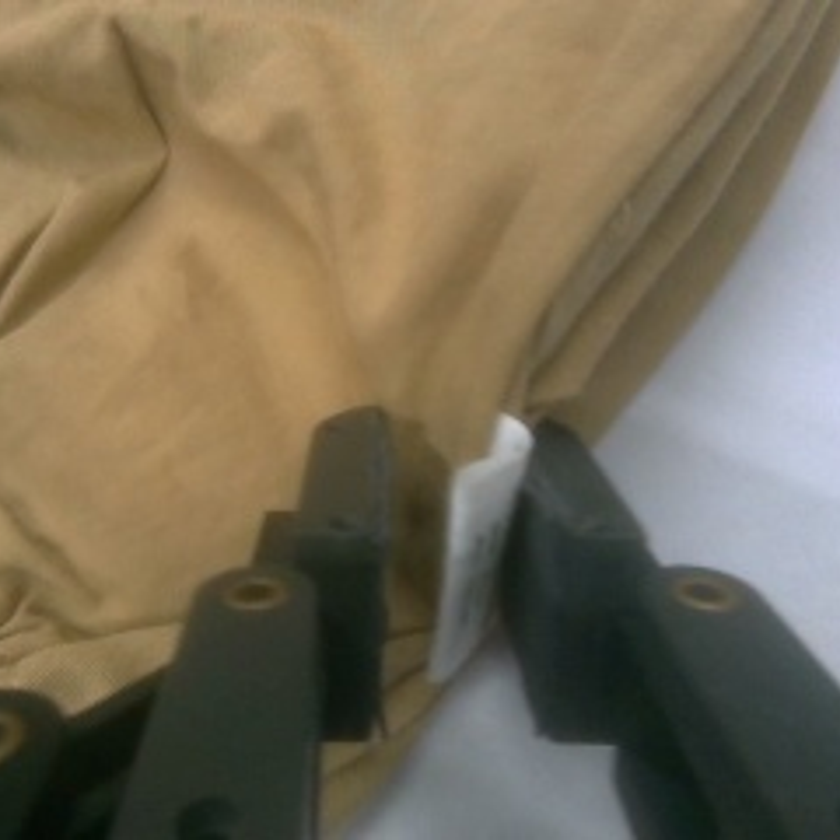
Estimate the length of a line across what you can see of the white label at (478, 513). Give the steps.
Physical span ~ 3.3 cm
Edges: (436, 681), (504, 413)
Span in the image = sqrt((504 - 436)**2 + (681 - 413)**2) = 276 px
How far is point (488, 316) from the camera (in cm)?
8.6
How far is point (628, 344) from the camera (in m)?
0.098
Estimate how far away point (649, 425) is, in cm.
11.2
